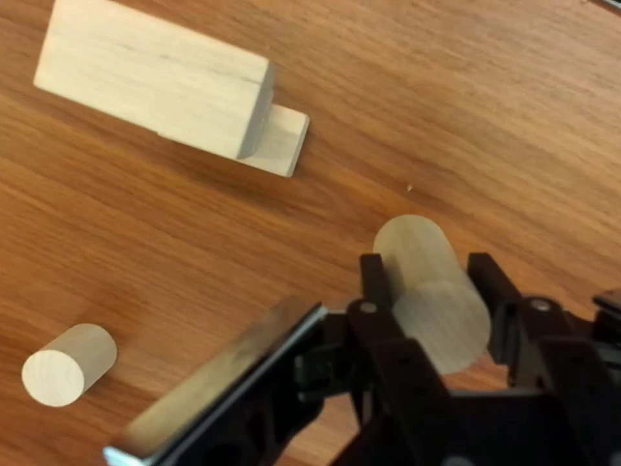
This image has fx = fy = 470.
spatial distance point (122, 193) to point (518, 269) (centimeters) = 21
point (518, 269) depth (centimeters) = 23
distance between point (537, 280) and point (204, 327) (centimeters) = 18
